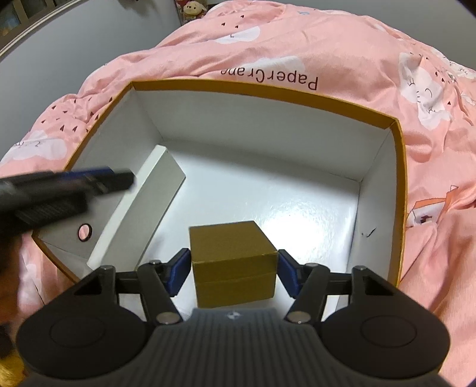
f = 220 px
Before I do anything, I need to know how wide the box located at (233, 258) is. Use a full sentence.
Side to side, the width of the box located at (233, 258) is about 4.9cm.

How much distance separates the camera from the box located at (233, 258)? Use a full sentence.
The estimated depth of the box located at (233, 258) from the camera is 12.1cm.

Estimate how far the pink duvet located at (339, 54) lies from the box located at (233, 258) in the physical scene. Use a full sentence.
The distance from the box located at (233, 258) to the pink duvet located at (339, 54) is 35.4cm.

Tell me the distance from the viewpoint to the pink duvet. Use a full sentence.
The estimated depth of the pink duvet from the camera is 27.4cm.

